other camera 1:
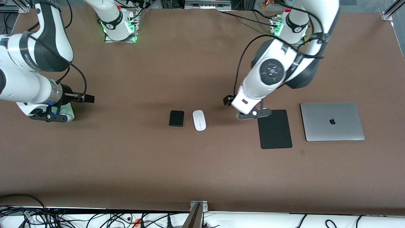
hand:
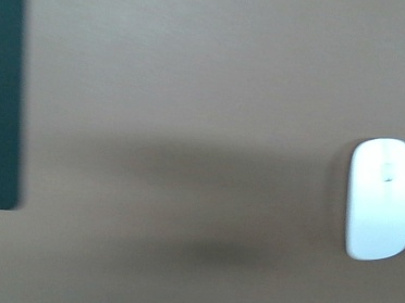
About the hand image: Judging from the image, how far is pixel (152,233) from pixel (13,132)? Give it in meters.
around 0.144 m

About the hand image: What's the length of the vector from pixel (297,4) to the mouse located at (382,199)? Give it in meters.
around 0.180 m

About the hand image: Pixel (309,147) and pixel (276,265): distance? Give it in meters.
around 0.114 m

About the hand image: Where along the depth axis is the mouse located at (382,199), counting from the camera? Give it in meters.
around 0.367 m

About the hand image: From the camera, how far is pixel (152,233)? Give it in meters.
around 0.373 m

